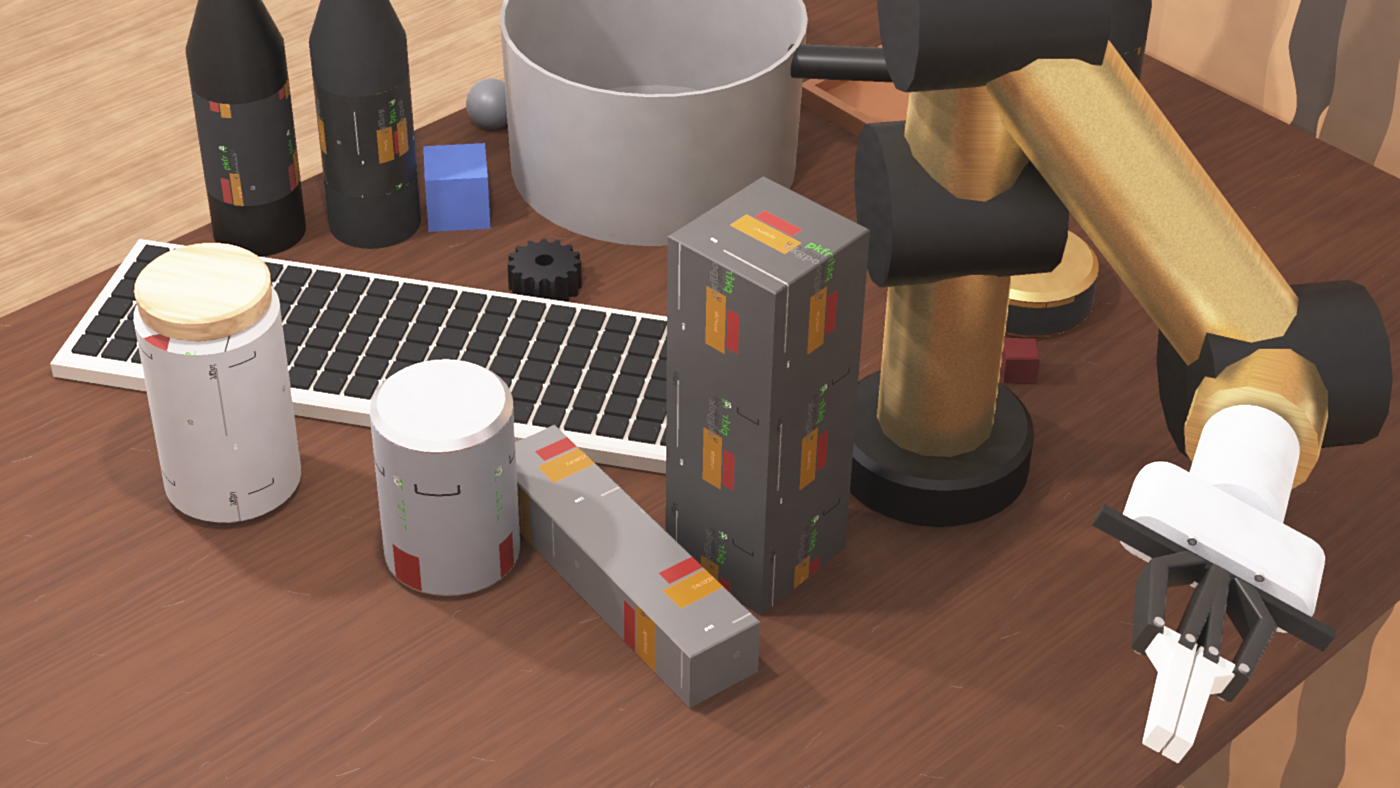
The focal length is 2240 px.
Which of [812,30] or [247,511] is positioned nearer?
[247,511]

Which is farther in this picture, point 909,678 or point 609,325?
point 609,325

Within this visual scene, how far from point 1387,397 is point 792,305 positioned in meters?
0.31

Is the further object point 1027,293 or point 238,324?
point 1027,293

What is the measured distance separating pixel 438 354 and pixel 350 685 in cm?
25.4

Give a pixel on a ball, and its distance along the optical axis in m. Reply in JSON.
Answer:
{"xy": [488, 103], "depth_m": 1.534}

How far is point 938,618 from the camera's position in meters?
1.20

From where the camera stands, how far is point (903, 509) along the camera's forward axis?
1242 millimetres

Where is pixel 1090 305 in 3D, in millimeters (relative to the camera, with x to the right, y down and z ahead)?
(243, -55, 1392)

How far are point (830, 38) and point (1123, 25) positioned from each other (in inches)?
11.90

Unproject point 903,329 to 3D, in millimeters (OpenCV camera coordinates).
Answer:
(109, -35, 1203)

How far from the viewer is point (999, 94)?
1.07 m

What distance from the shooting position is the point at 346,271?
55.29 inches

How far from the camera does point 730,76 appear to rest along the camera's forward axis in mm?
1576

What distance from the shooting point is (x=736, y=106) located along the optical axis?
55.19 inches

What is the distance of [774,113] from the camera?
4.701 feet

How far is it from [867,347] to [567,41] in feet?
1.12

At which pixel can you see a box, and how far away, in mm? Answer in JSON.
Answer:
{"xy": [632, 570], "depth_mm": 1166}

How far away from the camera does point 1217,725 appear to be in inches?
44.98
